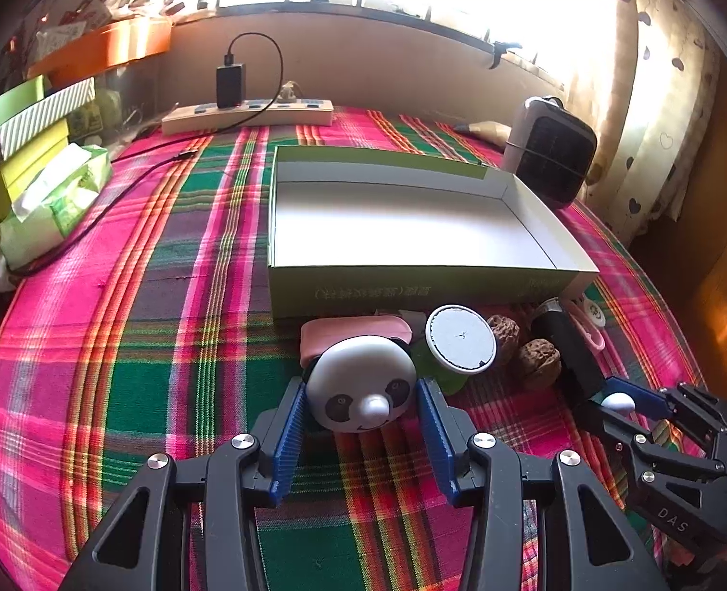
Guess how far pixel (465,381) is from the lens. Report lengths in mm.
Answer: Roughly 139 mm.
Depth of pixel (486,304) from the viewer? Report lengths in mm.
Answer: Roughly 179 mm.
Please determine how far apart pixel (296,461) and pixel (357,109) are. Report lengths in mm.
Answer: Roughly 546 mm.
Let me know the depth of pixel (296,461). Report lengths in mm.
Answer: Roughly 84 mm.
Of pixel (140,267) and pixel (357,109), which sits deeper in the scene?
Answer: Pixel (357,109).
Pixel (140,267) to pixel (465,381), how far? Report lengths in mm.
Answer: Roughly 206 mm.
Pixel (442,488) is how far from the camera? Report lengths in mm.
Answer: Roughly 70 mm.
